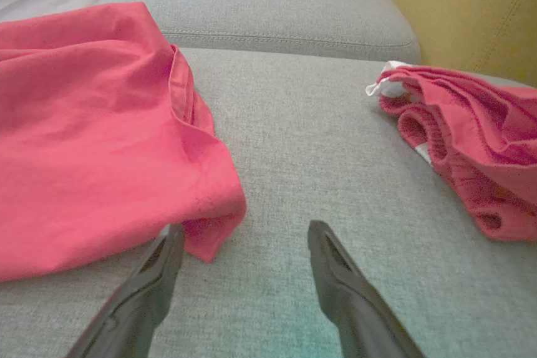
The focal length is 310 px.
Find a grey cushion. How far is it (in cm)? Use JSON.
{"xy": [275, 5], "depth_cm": 46.0}
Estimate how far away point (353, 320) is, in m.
0.075
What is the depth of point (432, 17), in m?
0.479
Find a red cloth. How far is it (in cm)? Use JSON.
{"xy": [536, 159], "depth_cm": 12.1}
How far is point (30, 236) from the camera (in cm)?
13.0
